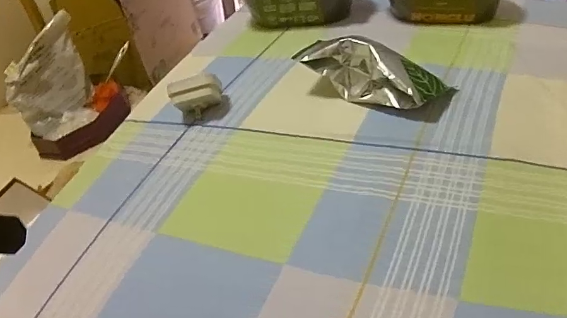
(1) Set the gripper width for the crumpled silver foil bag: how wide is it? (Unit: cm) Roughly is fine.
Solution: ~8 centimetres
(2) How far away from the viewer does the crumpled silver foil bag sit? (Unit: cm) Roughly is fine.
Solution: ~51 centimetres
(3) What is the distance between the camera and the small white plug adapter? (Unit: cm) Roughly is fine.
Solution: ~54 centimetres
